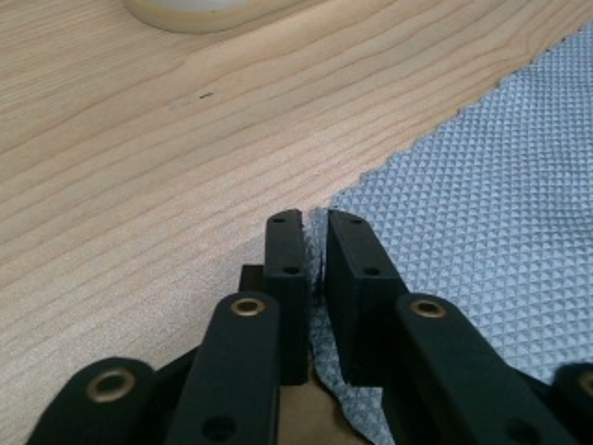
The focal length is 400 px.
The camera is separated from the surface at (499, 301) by 10.0 cm.
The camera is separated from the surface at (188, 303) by 10.6 cm.
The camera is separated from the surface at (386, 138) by 14.4 cm.
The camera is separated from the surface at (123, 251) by 11.1 cm.
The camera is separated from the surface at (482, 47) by 17.7 cm.
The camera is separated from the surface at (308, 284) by 8.0 cm.
